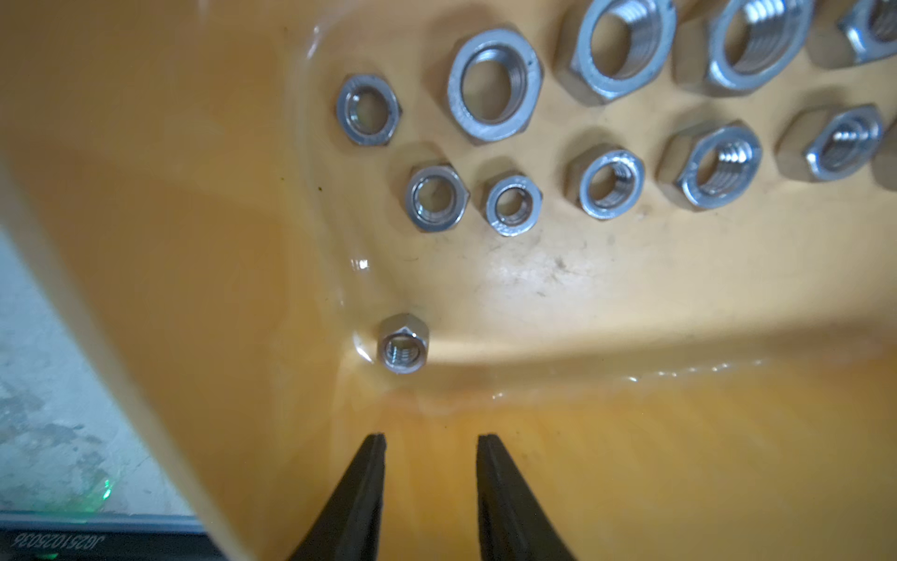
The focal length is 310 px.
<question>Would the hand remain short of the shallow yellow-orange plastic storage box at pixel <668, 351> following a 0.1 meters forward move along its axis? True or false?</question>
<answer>false</answer>
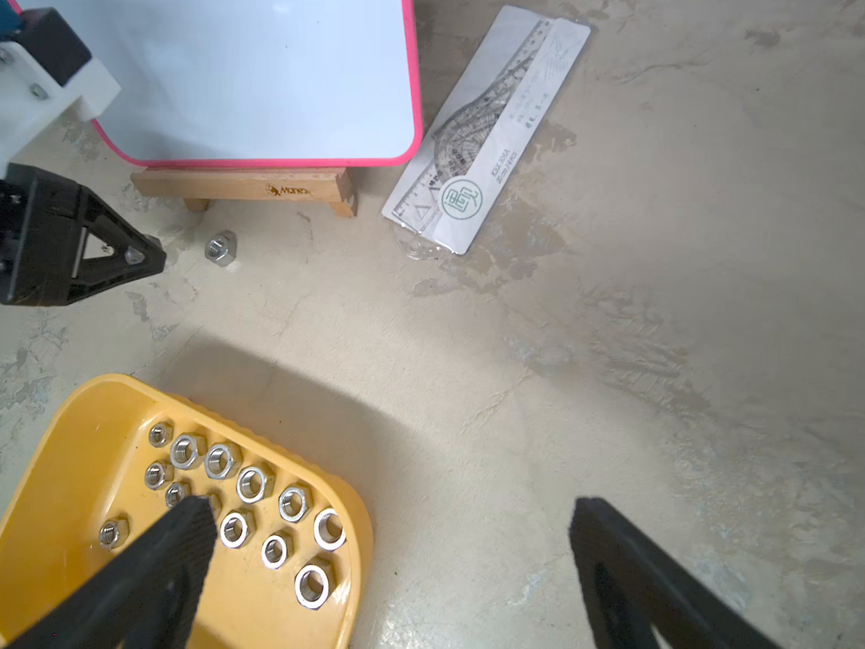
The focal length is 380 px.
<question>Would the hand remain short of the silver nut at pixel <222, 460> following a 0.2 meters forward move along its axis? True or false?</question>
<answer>false</answer>
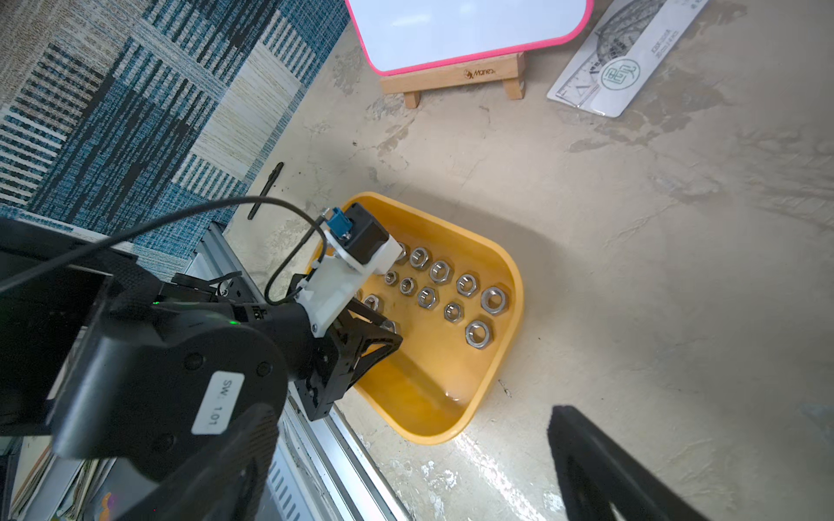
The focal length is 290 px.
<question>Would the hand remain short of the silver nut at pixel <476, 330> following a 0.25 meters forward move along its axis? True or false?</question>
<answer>false</answer>
